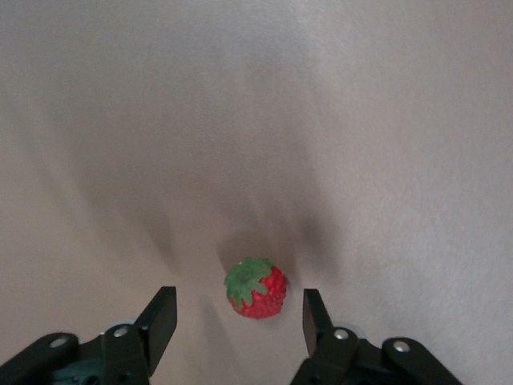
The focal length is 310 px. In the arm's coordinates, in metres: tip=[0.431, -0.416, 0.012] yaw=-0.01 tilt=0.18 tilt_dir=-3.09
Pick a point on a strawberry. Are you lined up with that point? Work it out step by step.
Strawberry: at (255, 284)
Spot straight below the gripper: (239, 313)
Offset right in the image ≈ 0.010 m
Offset up in the image ≈ 0.019 m
Image right, in the arm's axes = (cos(yaw), sin(yaw)) = (cos(-0.01), sin(-0.01)) = (1.000, -0.010)
Image up, in the arm's axes = (-sin(yaw), cos(yaw)) = (0.010, 1.000)
Move = offset right * image right + offset up * image up = 0.010 * (1.000, -0.010) + 0.019 * (0.010, 1.000) = (0.010, 0.019) m
New position = tip + move = (0.431, -0.416) + (0.010, 0.019) = (0.441, -0.397) m
Length of the move = sqrt(0.010^2 + 0.019^2) = 0.021 m
Lined up (within 0.02 m)? 0.021 >= 0.02, so no
